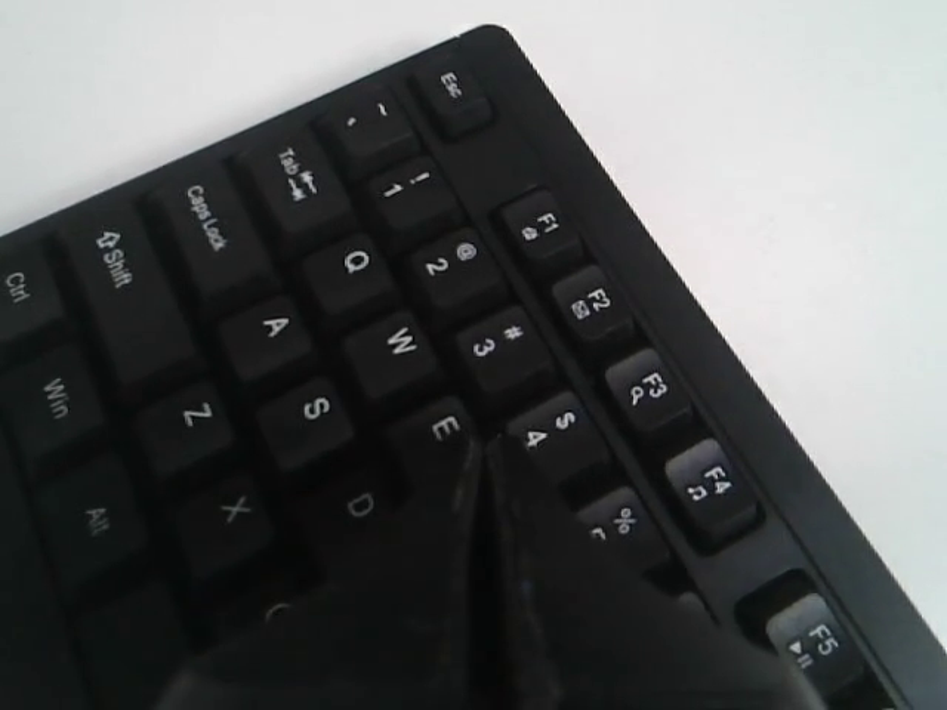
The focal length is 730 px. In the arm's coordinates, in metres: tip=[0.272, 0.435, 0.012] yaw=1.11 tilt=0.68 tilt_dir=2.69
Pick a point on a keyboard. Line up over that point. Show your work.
Keyboard: pixel (295, 296)
Going straight down, the gripper lands at: (481, 533)
Gap right in the image ≈ -0.037 m
Gap up in the image ≈ 0.044 m
Image right, in the arm's axes = (cos(yaw), sin(yaw)) = (cos(1.11), sin(1.11)) = (0.445, 0.896)
Image up, in the arm's axes = (-sin(yaw), cos(yaw)) = (-0.896, 0.445)
Move = gap right · image right + gap up · image up = -0.037 · (0.445, 0.896) + 0.044 · (-0.896, 0.445) = (-0.056, -0.014) m
Goal = tip + move = (0.272, 0.435) + (-0.056, -0.014) = (0.216, 0.421) m
Length of the move = √((-0.056)² + (-0.014)²) = 0.058 m
Already lined up (within 0.02 m)? 0.058 ≥ 0.02, so no
